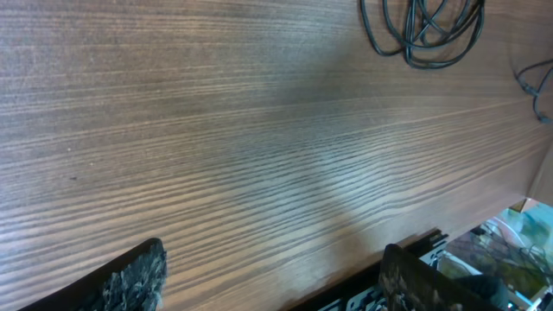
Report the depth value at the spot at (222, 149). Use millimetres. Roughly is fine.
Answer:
223 millimetres
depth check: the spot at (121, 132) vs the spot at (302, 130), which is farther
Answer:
The spot at (302, 130)
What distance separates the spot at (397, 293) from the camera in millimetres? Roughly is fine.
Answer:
84 millimetres
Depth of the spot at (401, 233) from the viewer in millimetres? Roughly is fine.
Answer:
429 millimetres
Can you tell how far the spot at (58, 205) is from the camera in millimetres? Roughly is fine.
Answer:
179 millimetres
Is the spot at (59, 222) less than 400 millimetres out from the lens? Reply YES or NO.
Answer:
YES
